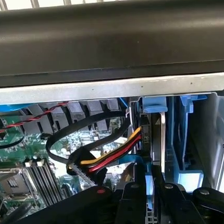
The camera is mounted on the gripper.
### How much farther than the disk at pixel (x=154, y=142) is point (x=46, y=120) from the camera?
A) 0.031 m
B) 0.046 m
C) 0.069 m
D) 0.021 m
C)

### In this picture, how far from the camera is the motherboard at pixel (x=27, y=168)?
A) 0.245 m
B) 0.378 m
B)

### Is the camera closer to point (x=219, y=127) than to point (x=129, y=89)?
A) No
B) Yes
A)

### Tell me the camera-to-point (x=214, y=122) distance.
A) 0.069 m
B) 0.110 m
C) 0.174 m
C)

